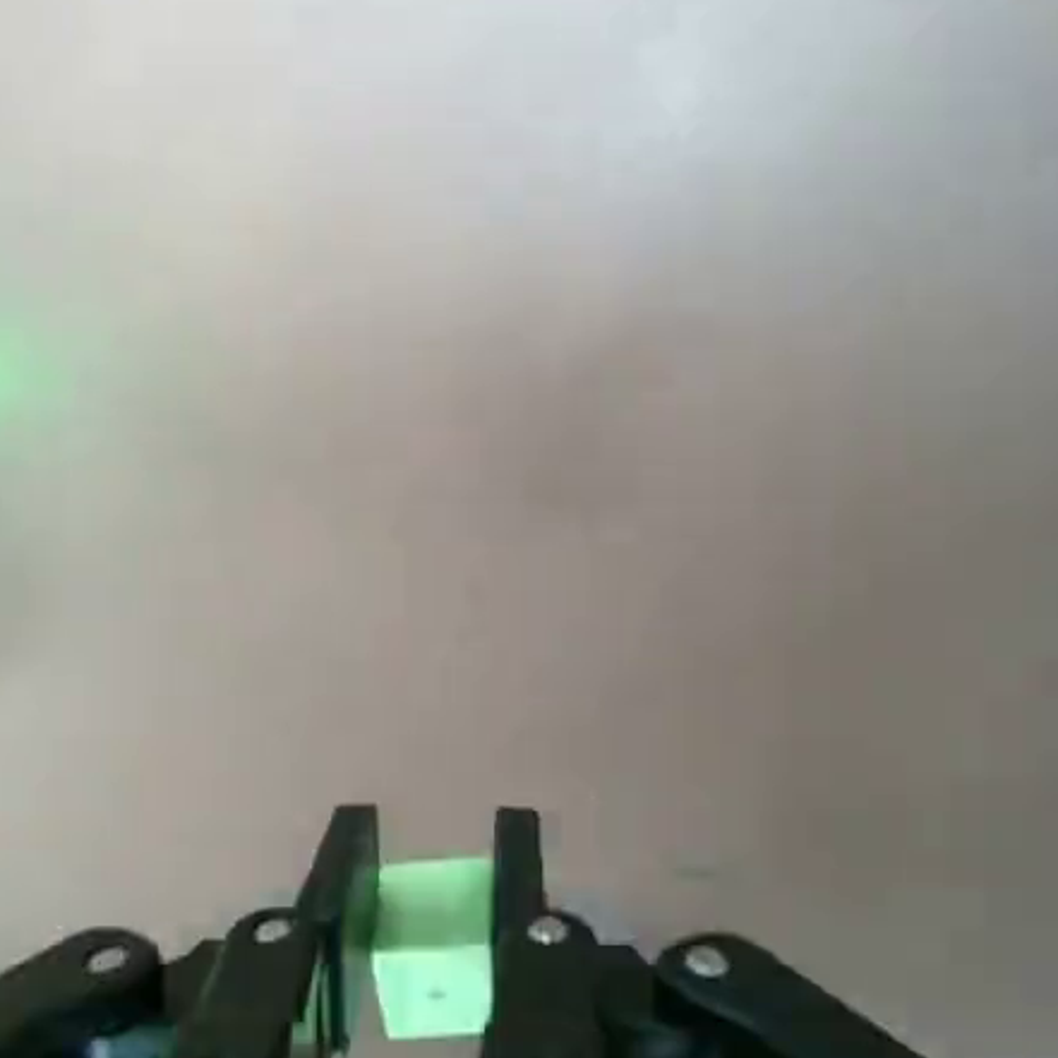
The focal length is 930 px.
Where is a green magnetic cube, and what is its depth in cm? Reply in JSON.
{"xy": [433, 903], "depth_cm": 15.1}
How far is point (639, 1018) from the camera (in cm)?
10.1
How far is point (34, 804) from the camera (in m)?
0.364
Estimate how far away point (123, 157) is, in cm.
27.4
